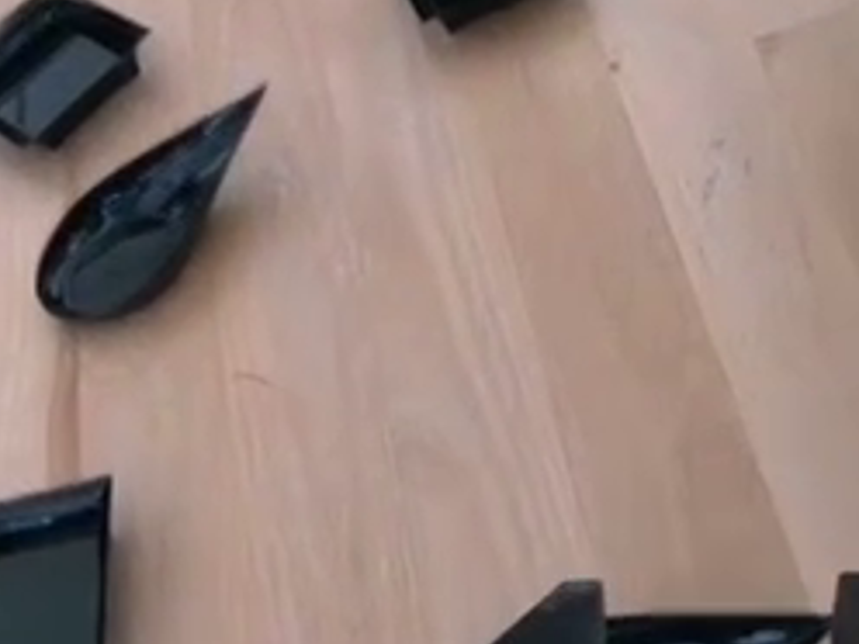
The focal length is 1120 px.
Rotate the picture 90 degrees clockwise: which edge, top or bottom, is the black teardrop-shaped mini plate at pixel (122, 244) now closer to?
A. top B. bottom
A. top
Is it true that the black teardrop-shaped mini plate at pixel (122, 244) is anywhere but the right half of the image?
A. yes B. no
A. yes
